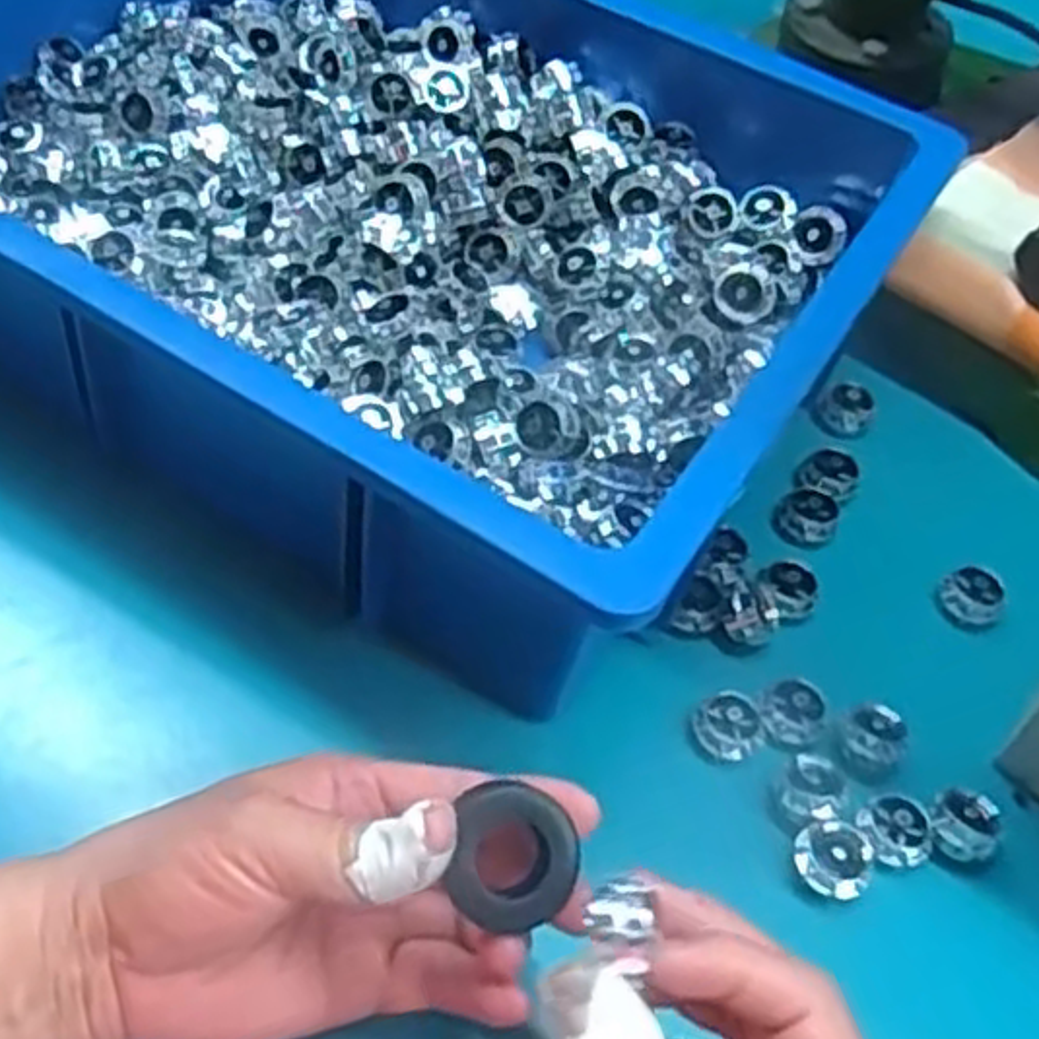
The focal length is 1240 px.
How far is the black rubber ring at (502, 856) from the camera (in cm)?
33.9
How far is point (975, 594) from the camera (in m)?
0.499
